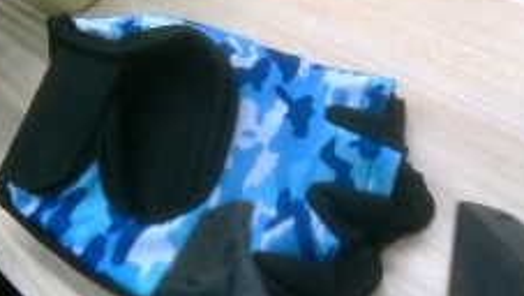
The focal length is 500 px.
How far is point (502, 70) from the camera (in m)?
0.17
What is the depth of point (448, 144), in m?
0.16
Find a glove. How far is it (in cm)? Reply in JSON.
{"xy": [185, 121], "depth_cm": 14.6}
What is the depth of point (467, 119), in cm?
16.7
